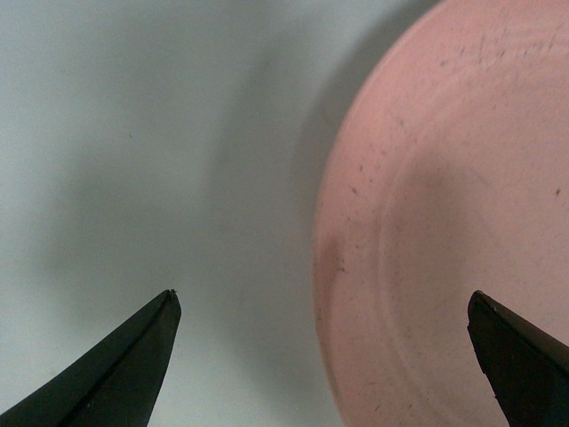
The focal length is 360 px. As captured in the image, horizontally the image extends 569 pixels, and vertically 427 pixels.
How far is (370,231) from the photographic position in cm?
13.5

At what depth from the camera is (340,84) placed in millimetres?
148

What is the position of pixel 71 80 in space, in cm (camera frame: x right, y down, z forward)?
(-8.4, -5.5, 13.9)

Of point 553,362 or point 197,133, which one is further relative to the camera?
point 197,133

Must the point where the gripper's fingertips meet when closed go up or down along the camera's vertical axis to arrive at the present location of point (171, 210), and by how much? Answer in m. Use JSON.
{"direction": "up", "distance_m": 0.025}

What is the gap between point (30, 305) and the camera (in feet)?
0.439

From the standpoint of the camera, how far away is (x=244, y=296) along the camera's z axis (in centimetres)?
14.1

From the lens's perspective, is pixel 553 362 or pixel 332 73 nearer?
pixel 553 362

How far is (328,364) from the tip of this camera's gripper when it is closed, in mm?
35

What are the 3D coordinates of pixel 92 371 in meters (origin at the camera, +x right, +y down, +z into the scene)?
(-0.037, 0.029, 0.068)

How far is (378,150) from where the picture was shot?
0.431 feet

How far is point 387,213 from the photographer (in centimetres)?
13.8

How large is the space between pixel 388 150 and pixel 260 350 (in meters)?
0.092

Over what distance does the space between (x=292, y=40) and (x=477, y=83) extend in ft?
0.252

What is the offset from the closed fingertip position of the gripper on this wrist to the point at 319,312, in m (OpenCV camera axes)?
(0.003, 0.010, 0.018)

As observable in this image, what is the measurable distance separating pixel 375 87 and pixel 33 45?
13.3 cm

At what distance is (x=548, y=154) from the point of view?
149 mm

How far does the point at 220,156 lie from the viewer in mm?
143

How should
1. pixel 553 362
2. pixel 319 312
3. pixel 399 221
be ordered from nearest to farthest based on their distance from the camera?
pixel 553 362, pixel 319 312, pixel 399 221

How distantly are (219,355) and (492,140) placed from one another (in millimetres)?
141

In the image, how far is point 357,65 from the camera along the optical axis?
0.149m

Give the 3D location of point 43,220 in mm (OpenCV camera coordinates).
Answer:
(-93, 1, 136)

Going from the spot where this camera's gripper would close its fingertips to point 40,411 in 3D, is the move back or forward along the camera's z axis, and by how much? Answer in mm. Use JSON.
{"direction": "back", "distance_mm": 42}

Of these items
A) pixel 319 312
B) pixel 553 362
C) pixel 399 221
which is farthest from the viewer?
pixel 399 221

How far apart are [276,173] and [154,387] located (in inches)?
3.45

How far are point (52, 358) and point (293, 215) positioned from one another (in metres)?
0.107
